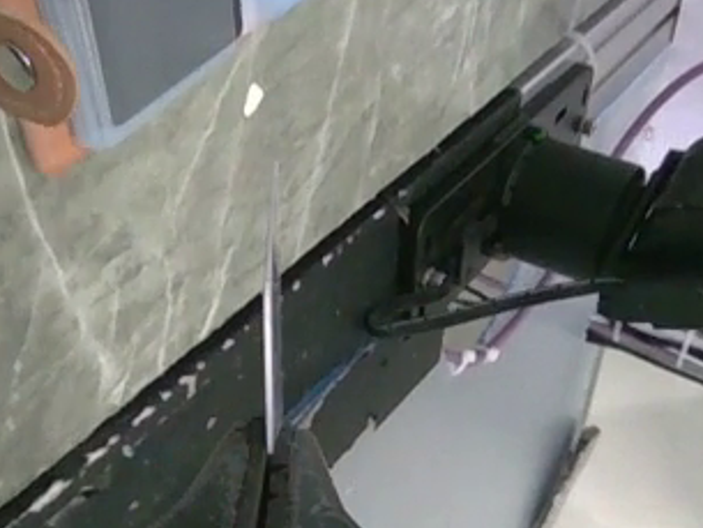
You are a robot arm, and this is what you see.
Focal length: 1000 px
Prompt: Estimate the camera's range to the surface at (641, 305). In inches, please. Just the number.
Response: 17.6

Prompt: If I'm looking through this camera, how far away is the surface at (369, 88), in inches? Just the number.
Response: 14.5

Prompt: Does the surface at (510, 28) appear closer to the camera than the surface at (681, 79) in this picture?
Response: yes

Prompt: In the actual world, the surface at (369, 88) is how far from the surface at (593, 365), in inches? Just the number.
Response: 24.0

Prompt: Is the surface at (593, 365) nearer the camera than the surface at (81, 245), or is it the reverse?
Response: surface at (81, 245)

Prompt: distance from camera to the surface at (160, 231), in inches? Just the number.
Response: 11.3

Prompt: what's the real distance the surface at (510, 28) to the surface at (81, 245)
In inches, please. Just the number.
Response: 10.7

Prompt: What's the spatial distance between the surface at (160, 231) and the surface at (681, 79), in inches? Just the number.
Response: 20.6

